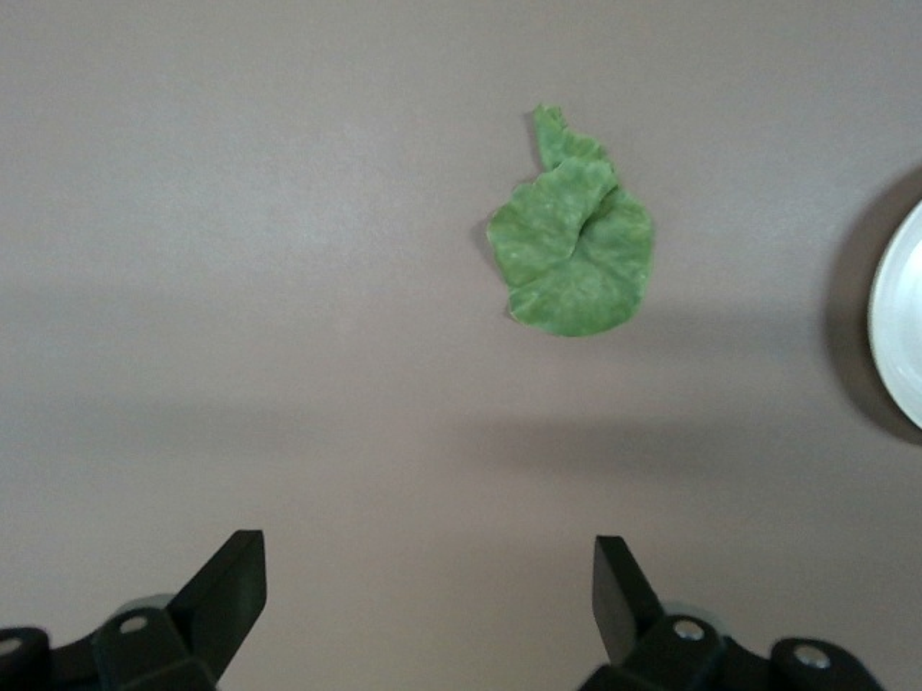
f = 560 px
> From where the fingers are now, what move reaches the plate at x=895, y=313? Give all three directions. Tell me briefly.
Should be 28.5 cm right, 7.0 cm up and 19.7 cm forward.
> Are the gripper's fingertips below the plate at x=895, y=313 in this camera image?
Yes.
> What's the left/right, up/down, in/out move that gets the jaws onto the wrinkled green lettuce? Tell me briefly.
That's 7.7 cm right, 11.7 cm up and 19.9 cm forward.
